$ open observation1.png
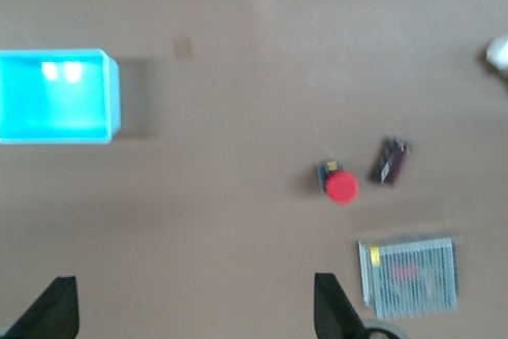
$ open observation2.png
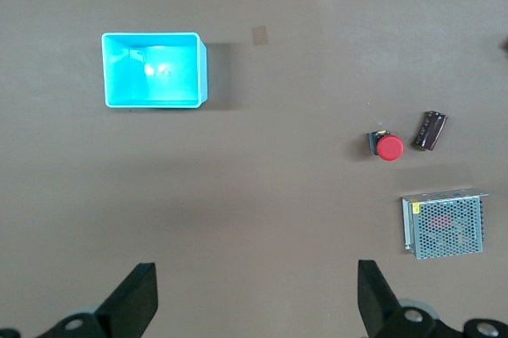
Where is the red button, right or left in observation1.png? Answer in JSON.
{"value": "right"}
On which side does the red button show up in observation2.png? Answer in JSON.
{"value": "right"}
